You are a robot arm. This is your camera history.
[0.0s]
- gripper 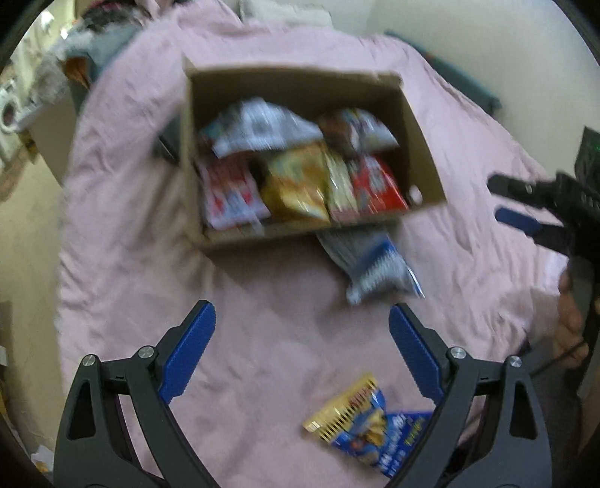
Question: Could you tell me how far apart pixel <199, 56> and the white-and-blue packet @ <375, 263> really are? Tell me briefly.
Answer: Straight-line distance, pixel <199, 56> to the white-and-blue packet @ <375, 263>: 68.7 centimetres.

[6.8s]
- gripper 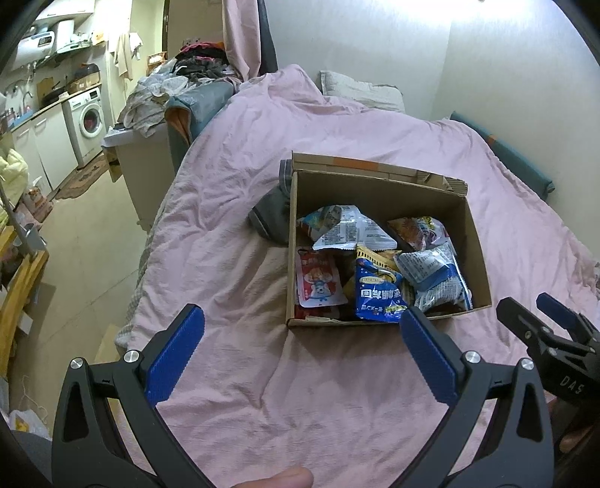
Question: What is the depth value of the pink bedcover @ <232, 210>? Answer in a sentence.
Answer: The camera sees the pink bedcover @ <232, 210> at a depth of 42.0 centimetres.

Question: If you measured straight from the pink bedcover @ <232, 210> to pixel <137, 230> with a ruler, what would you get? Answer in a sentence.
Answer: distance from the pink bedcover @ <232, 210> to pixel <137, 230> is roughly 92.6 centimetres

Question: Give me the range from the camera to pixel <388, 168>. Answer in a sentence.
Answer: In this image, the depth of pixel <388, 168> is roughly 45.9 centimetres.

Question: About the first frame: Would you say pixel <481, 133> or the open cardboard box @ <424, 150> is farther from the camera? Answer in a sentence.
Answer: Of pixel <481, 133> and the open cardboard box @ <424, 150>, the one with the larger depth is pixel <481, 133>.

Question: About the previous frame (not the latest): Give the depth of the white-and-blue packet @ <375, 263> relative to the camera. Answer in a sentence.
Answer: The camera sees the white-and-blue packet @ <375, 263> at a depth of 21.8 centimetres.

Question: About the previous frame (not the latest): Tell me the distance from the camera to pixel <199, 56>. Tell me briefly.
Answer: The photo places pixel <199, 56> at a depth of 44.8 centimetres.

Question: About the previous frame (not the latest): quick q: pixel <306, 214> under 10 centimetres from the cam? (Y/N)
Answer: N

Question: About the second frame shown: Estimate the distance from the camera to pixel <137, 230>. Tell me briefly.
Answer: Pixel <137, 230> is at a depth of 98.9 centimetres.

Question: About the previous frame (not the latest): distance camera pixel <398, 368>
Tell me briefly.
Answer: Pixel <398, 368> lies at roughly 20.7 centimetres from the camera.

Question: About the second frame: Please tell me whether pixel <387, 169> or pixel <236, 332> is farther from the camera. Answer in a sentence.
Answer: When pixel <387, 169> and pixel <236, 332> are compared by camera distance, the farther is pixel <387, 169>.

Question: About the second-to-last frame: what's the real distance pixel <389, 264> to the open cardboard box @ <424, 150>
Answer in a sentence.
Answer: Going straight from pixel <389, 264> to the open cardboard box @ <424, 150> covers 16.3 centimetres.

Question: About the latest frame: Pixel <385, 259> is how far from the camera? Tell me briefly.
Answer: Pixel <385, 259> appears at a camera distance of 28.3 centimetres.

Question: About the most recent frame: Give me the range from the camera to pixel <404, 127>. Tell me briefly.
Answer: The photo places pixel <404, 127> at a depth of 90.5 centimetres.

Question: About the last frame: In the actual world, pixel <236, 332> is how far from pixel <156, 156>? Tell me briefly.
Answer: The 3D distance between pixel <236, 332> and pixel <156, 156> comes to 67.8 centimetres.

